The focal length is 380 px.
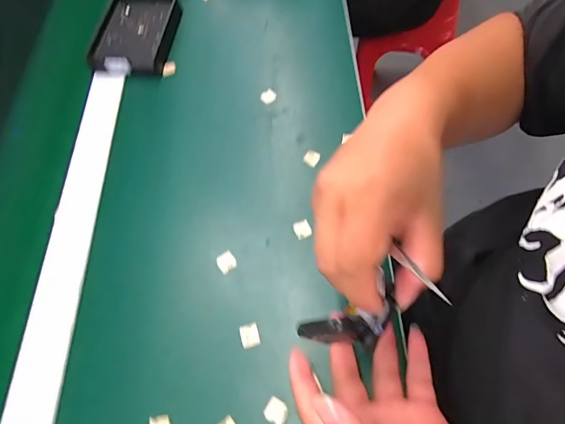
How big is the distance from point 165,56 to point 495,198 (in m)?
0.486

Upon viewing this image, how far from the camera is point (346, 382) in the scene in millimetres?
269

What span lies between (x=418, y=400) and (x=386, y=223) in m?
0.149

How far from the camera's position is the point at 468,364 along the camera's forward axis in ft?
0.962

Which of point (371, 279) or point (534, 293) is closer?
point (371, 279)

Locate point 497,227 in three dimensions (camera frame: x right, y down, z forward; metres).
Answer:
(0.241, 0.018, 0.396)

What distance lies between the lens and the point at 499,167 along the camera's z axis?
0.487m

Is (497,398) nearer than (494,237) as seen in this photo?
Yes

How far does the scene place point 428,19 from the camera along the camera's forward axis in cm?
103.2

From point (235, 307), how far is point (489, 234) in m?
0.279

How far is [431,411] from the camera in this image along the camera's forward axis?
24.9 cm

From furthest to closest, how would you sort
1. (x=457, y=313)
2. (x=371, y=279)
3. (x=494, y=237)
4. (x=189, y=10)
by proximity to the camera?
(x=189, y=10), (x=494, y=237), (x=457, y=313), (x=371, y=279)

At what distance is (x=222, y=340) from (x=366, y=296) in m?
0.190

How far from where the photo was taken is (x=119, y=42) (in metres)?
0.550

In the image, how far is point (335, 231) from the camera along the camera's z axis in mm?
203

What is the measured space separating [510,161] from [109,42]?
0.552m

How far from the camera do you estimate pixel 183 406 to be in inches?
12.77

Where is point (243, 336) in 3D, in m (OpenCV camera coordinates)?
(-0.032, 0.113, 0.346)

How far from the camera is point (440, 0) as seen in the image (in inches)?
39.41

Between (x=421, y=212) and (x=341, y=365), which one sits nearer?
(x=421, y=212)

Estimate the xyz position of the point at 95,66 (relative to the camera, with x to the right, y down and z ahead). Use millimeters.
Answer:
(-230, -182, 537)

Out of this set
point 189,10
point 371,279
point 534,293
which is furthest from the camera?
point 189,10

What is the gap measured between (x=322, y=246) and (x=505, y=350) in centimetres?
18.8
